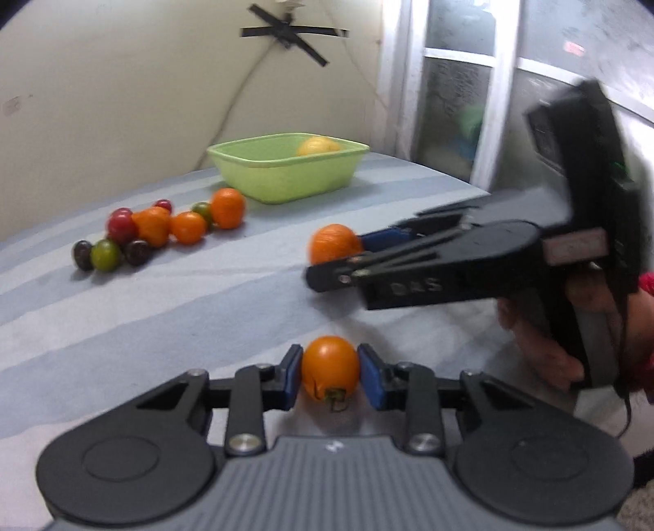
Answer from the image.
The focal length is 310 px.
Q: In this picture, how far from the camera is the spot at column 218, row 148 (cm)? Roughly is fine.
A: 37 centimeters.
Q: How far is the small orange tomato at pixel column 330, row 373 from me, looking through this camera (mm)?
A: 122 millimeters.
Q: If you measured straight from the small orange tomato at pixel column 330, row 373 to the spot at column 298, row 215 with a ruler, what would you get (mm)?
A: 207 millimeters.
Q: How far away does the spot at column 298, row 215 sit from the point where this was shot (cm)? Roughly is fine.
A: 30 centimeters.
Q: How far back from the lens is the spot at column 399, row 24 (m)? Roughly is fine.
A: 0.48 meters.
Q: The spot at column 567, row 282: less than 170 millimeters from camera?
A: Yes.
